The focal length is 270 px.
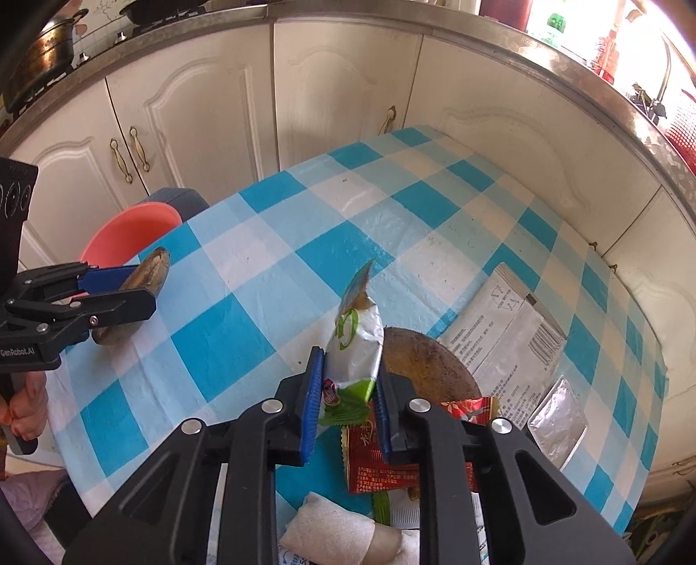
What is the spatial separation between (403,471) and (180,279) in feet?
0.631

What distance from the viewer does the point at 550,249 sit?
0.804 ft

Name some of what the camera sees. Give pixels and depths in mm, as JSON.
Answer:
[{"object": "red wrapper", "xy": [370, 456], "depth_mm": 110}, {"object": "white printed sachet", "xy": [504, 339], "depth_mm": 159}, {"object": "green-and-silver snack wrapper", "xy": [355, 343], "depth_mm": 104}, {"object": "worktop", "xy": [270, 243], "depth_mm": 200}]

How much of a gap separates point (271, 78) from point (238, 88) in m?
0.098

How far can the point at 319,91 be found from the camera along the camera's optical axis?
0.468m

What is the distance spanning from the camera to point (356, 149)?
0.955 feet

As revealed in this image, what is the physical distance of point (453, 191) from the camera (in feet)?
0.881

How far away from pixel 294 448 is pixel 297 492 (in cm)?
8.3

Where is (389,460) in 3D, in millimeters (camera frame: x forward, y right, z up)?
(66, 12, -50)

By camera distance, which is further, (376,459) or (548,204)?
(548,204)

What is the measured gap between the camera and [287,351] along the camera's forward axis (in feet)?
0.517

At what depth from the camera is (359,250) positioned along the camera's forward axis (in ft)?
0.675

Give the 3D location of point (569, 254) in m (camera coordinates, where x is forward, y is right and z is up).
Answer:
(0.248, 0.273, 0.040)

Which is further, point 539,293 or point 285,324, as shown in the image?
point 539,293

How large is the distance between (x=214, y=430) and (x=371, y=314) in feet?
0.248

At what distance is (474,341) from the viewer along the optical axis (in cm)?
16.0

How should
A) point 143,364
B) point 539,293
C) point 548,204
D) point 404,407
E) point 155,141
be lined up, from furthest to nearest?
point 155,141
point 548,204
point 539,293
point 143,364
point 404,407

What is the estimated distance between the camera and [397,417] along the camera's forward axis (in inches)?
3.03
